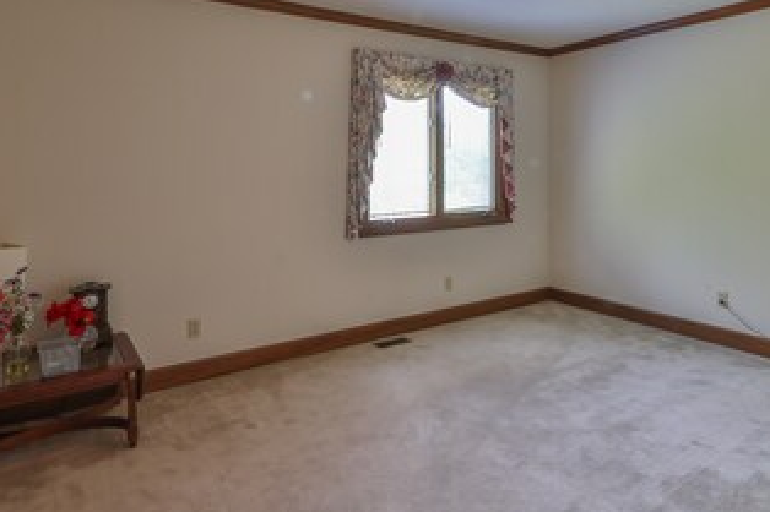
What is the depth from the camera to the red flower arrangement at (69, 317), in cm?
275.6
